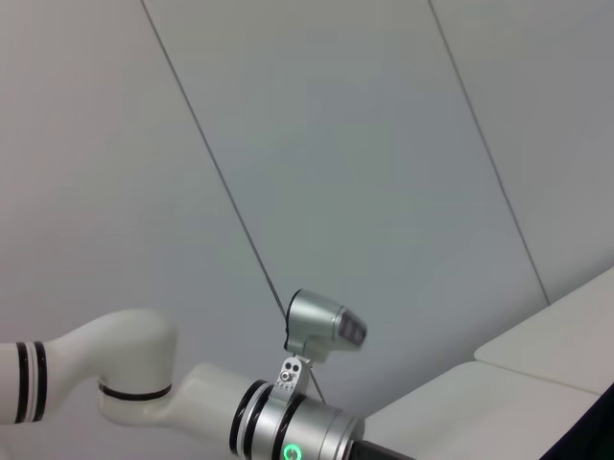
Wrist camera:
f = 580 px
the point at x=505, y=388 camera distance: 71 cm.
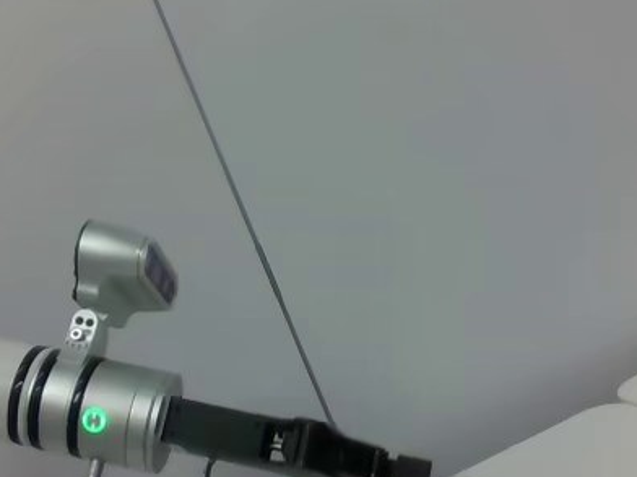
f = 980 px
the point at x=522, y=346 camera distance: 86 cm.
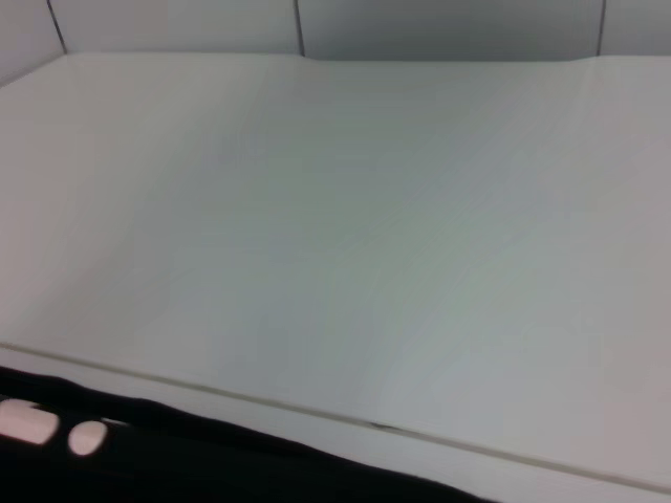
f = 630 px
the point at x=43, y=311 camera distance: 47 cm.
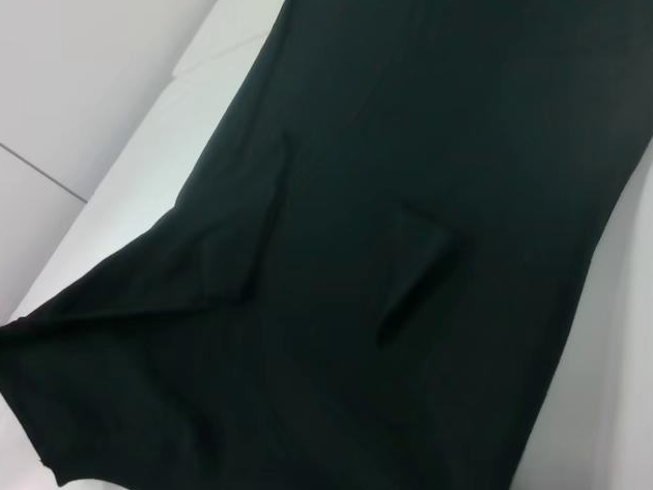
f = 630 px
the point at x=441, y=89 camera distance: 42 cm.
